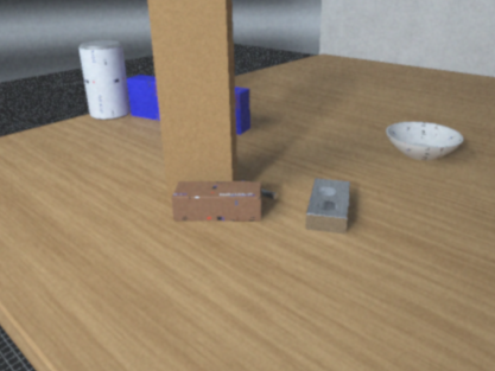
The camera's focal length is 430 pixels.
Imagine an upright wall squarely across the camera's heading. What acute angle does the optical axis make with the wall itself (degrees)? 62
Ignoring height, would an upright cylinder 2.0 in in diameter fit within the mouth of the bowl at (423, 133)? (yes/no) Yes
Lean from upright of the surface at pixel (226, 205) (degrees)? 0
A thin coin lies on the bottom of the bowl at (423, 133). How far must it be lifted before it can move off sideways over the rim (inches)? 0.9
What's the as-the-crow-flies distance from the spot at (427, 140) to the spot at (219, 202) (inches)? 13.2
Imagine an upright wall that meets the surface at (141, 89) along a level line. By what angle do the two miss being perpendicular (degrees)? 90
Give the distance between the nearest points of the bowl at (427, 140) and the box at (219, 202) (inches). 8.1
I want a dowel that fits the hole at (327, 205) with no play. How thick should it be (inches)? 0.7
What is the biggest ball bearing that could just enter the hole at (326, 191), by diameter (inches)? 0.7
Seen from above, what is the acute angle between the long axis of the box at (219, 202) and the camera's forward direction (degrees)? 86
